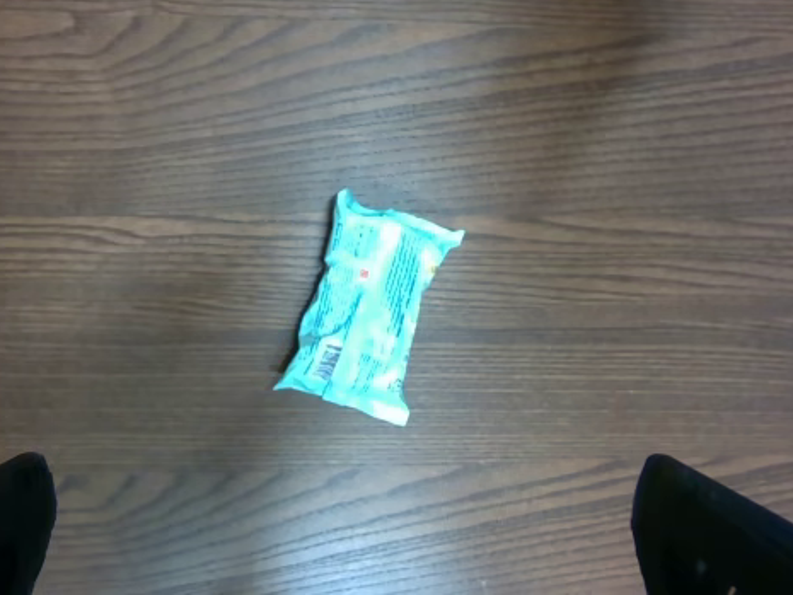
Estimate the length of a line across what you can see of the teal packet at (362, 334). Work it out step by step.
Real size ≈ 12.1 cm
Opposite edges: (340, 405), (402, 214)
Size in the image = √((402 - 340)² + (405 - 214)²) = 201 px
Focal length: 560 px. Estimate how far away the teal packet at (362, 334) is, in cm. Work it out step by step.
Depth = focal length · real size / size in the image = 560 · 12.1 / 201 = 33.7 cm
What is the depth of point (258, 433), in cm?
35.5
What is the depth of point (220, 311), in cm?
34.9
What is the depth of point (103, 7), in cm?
33.5
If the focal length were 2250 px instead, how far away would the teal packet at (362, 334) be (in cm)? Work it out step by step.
Depth = focal length · real size / size in the image = 2250 · 12.1 / 201 = 135.4 cm
